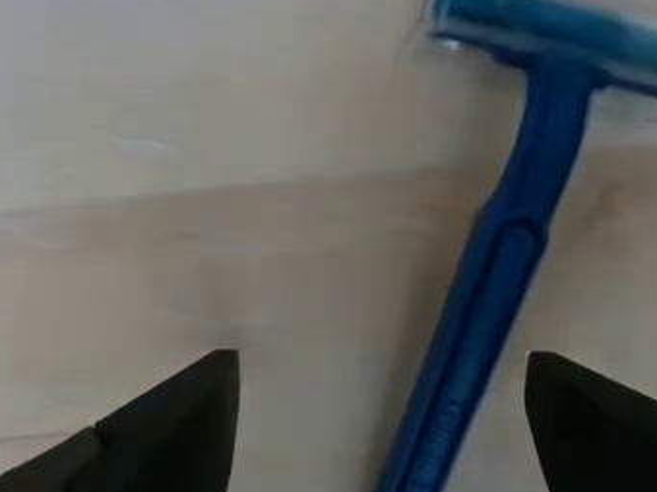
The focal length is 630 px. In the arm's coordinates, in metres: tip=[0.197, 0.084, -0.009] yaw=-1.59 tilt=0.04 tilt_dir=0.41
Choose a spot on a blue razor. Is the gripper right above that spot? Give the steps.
Blue razor: pixel (479, 326)
Spot straight below the gripper: (383, 365)
Offset right in the picture ≈ 0.015 m
Offset up in the picture ≈ 0.012 m
Picture right, in the arm's axes = (cos(yaw), sin(yaw)) = (cos(-1.59), sin(-1.59)) = (-0.019, -1.000)
Picture up, in the arm's axes = (-sin(yaw), cos(yaw)) = (1.000, -0.019)
Move = offset right * picture right + offset up * picture up = 0.015 * (-0.019, -1.000) + 0.012 * (1.000, -0.019) = (0.012, -0.015) m
Goal = tip + move = (0.197, 0.084) + (0.012, -0.015) = (0.209, 0.069) m
Distance to move = sqrt(0.012^2 + (-0.015)^2) = 0.019 m
Lined up (within 0.02 m)? 0.019 < 0.02, so yes
